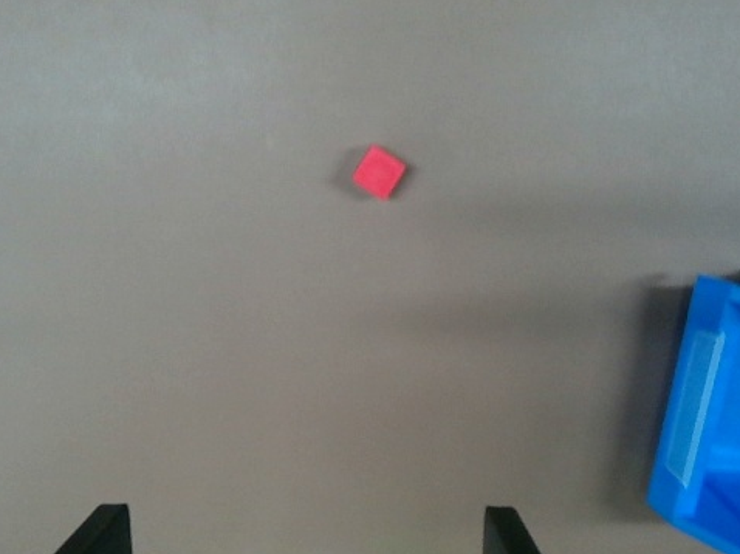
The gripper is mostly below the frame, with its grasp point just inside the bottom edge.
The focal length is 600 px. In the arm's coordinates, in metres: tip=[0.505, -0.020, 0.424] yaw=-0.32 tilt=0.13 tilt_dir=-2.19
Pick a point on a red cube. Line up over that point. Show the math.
Red cube: pixel (380, 169)
Spot straight below the gripper: (352, 288)
Offset right in the image ≈ 0.027 m
Offset up in the image ≈ 0.112 m
Image right, in the arm's axes = (cos(yaw), sin(yaw)) = (cos(-0.32), sin(-0.32)) = (0.949, -0.315)
Image up, in the arm's axes = (-sin(yaw), cos(yaw)) = (0.315, 0.949)
Move = offset right × image right + offset up × image up = 0.027 × (0.949, -0.315) + 0.112 × (0.315, 0.949) = (0.061, 0.098) m
Goal = tip + move = (0.505, -0.020) + (0.061, 0.098) = (0.566, 0.078) m
Distance to move = √(0.061² + 0.098²) = 0.115 m
Already lined up (within 0.02 m)? 0.115 ≥ 0.02, so no
